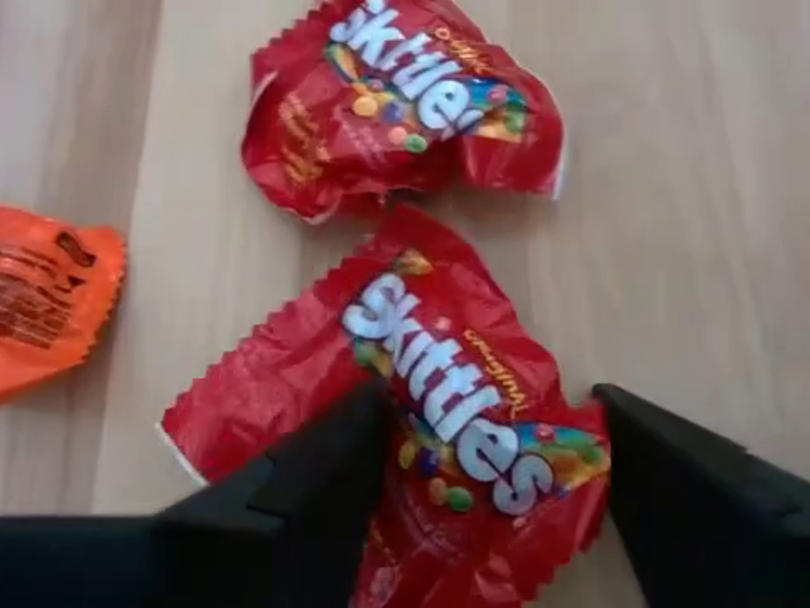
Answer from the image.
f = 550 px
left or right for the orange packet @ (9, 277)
left

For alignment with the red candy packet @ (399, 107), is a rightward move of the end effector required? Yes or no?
No

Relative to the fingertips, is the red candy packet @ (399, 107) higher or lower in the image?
Higher

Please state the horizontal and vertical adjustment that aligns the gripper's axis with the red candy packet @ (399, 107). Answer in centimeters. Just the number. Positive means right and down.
(-1.8, -5.5)

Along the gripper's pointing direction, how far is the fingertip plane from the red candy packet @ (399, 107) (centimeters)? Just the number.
1.0

